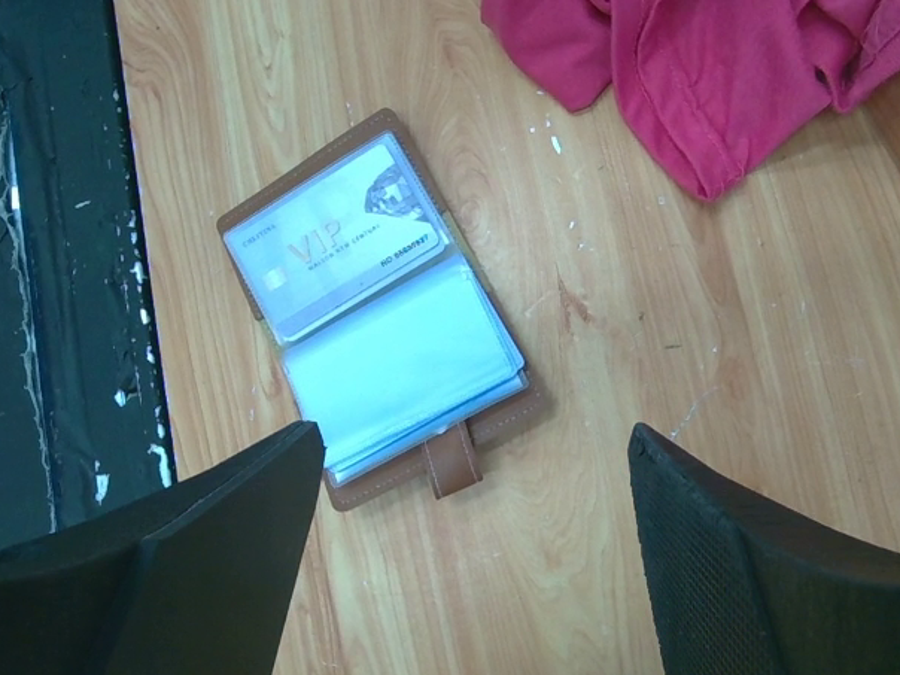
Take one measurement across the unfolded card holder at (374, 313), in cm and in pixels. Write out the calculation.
True span ≈ 16.5 cm
Edges: (313, 157), (453, 487)
Apparent span = sqrt((453 - 313)^2 + (487 - 157)^2) = 358 px
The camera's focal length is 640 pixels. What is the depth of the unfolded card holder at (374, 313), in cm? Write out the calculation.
Distance from the camera = focal length * true span / apparent span = 640 * 16.5 / 358 = 29.5 cm
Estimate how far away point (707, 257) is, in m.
0.276
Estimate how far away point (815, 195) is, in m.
0.271
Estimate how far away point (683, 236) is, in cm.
27.9
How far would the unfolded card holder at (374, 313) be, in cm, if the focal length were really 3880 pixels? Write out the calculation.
Distance from the camera = focal length * true span / apparent span = 3880 * 16.5 / 358 = 178.8 cm
